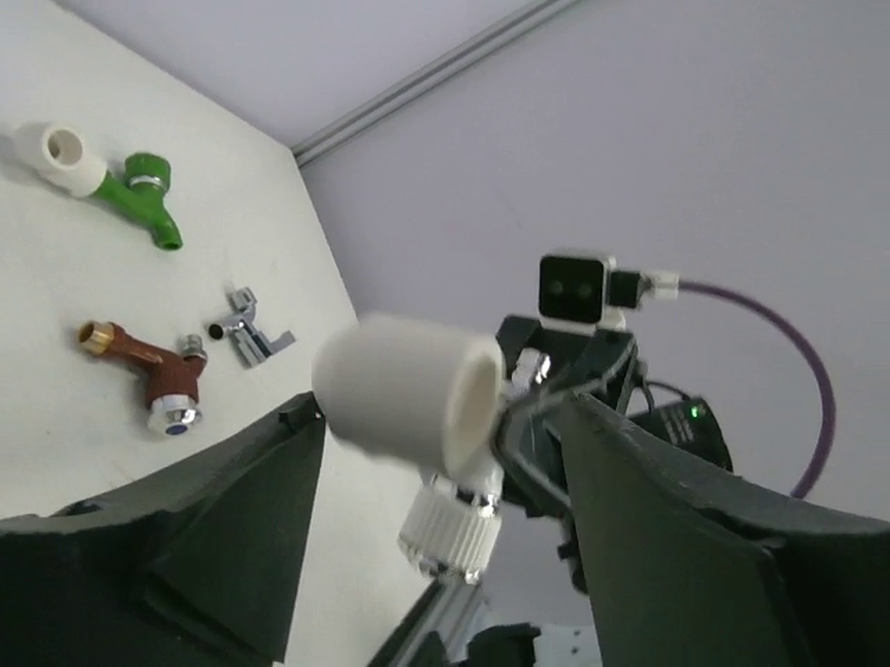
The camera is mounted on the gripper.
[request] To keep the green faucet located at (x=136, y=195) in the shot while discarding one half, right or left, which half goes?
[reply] right
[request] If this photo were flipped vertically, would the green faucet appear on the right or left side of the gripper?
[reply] left
